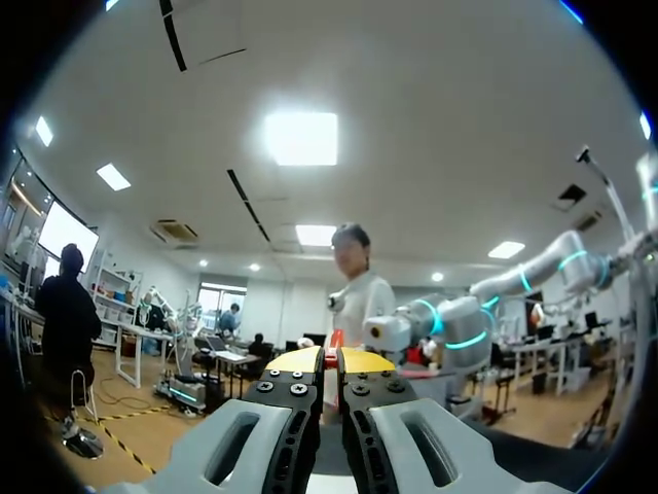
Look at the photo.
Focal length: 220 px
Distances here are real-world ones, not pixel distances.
Estimate the distance that separates pixel (467, 108) and pixel (353, 173).

~1.31 m

As seen in the photo, which lies farther from the camera: pixel (440, 186) or pixel (409, 87)?

Pixel (440, 186)

How far away from the viewer does pixel (463, 346) sit?

~0.39 m

Of pixel (269, 319) and pixel (353, 173), which lies nearer to the camera?

Pixel (353, 173)

Can you tell how much farther the camera is from pixel (467, 108) than from pixel (394, 343)?

~0.84 m

